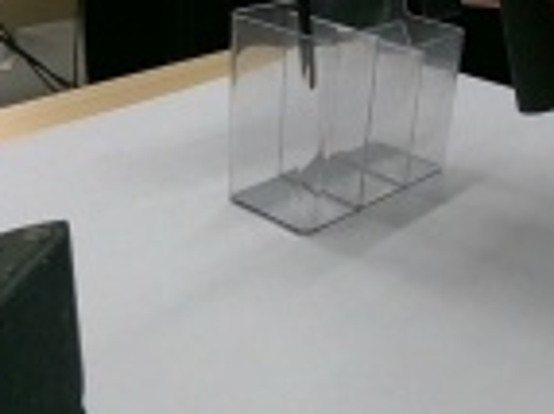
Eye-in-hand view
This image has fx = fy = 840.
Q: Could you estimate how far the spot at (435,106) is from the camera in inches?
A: 18.2 inches
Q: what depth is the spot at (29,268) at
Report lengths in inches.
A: 3.5 inches
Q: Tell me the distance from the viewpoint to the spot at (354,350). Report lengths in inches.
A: 13.4 inches
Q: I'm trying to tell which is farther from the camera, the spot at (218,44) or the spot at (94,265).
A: the spot at (218,44)
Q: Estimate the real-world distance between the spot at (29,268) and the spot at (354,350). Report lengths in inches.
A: 10.4 inches
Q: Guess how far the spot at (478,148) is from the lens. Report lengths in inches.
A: 21.2 inches
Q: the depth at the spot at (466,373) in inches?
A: 13.0 inches
